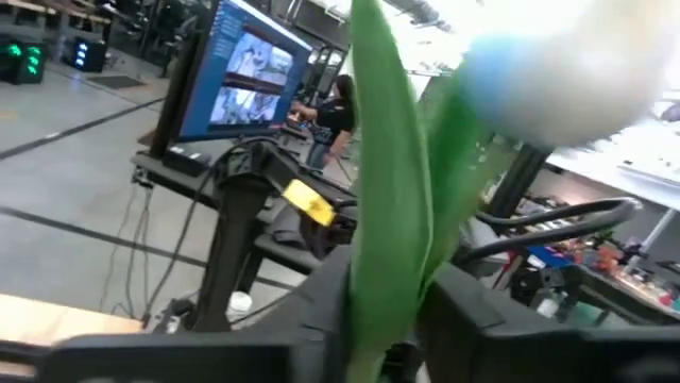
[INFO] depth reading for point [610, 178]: 4.58 metres
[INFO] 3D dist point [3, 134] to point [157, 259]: 1.78 metres
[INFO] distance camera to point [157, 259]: 2.19 metres
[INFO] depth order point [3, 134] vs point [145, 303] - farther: point [3, 134]
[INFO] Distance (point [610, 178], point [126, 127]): 6.17 metres
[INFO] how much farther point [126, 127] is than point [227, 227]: 3.46 metres
